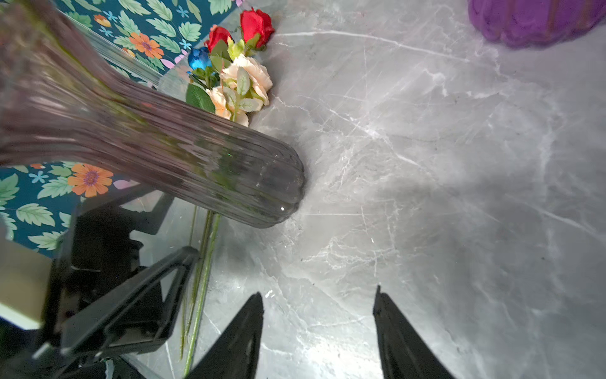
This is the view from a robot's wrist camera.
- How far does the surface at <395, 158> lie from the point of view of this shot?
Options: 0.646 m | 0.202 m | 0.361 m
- 0.202 m
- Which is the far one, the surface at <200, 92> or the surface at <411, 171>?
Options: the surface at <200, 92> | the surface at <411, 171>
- the surface at <200, 92>
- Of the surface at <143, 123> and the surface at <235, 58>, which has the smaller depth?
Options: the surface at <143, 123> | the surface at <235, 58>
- the surface at <143, 123>
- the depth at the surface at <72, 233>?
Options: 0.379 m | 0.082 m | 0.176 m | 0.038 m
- 0.176 m
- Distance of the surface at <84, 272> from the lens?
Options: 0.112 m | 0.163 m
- 0.163 m
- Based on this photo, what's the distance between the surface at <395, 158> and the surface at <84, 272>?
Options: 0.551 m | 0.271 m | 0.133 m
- 0.271 m
